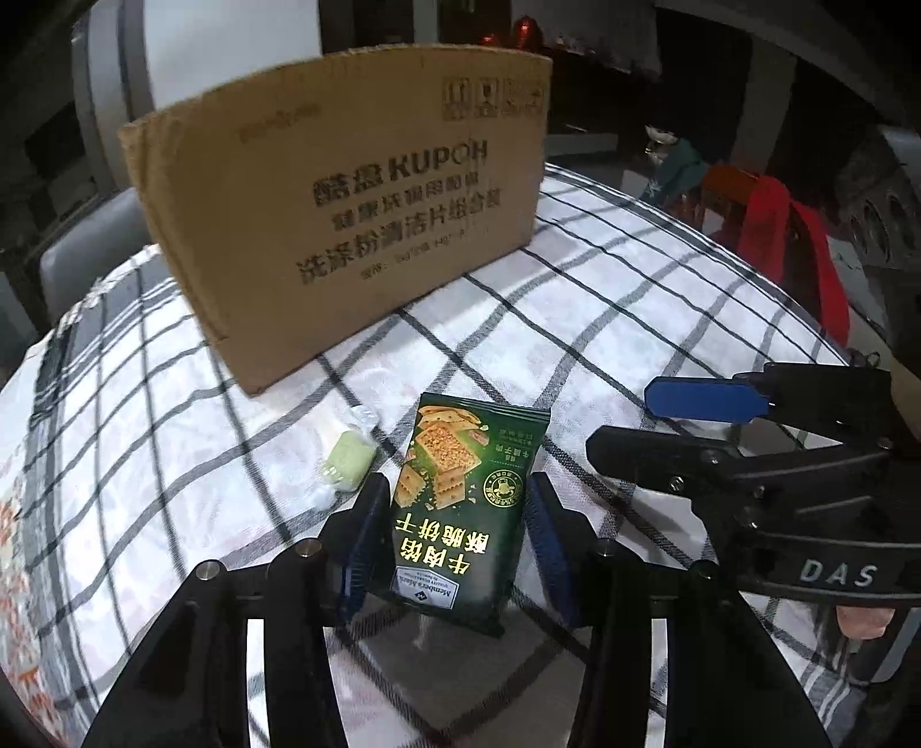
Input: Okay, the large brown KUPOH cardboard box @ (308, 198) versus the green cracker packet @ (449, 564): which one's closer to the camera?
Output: The green cracker packet.
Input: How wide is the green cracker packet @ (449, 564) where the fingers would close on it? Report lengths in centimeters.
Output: 4.4 centimeters.
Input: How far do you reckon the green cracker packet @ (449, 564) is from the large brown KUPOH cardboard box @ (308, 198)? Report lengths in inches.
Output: 5.9 inches.
